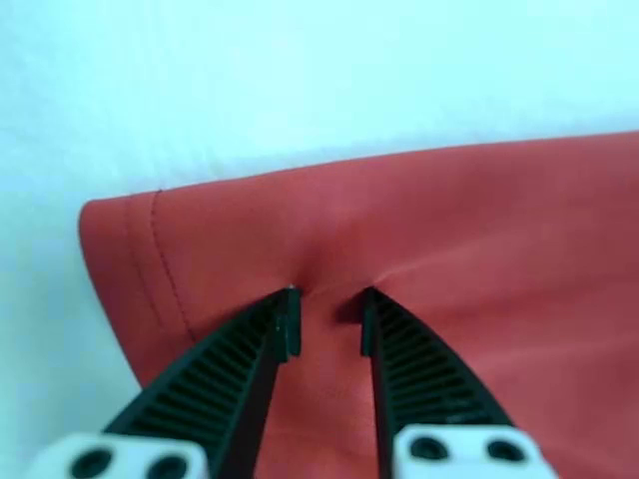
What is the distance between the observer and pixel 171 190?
0.404 ft

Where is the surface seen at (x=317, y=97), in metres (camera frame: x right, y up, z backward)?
(-0.001, 0.039, -0.122)

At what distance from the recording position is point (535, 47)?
0.12m

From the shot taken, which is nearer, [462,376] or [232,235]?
[462,376]

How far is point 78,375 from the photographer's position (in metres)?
0.14

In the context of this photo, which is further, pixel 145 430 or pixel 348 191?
pixel 348 191

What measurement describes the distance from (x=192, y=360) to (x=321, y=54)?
83 millimetres

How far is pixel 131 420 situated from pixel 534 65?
0.13 metres

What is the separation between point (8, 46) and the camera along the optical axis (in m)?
0.11

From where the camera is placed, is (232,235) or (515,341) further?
(515,341)

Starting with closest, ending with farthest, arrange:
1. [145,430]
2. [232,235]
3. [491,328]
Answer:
[145,430]
[232,235]
[491,328]

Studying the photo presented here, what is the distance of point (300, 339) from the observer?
0.402 feet

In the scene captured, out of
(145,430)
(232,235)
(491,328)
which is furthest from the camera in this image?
(491,328)

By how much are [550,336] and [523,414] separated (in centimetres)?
3.1

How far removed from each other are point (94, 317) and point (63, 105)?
0.06m

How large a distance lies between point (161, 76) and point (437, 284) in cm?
10.0

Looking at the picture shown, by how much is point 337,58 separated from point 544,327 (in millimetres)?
110

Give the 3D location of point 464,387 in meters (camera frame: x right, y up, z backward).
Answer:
(0.028, -0.029, -0.088)

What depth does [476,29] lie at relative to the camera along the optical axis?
0.12 metres

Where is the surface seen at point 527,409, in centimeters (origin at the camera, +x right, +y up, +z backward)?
(7.4, -5.9, -16.0)

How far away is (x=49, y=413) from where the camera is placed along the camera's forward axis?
14.8 centimetres

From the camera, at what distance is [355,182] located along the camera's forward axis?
0.418 feet

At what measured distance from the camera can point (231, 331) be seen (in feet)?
0.35
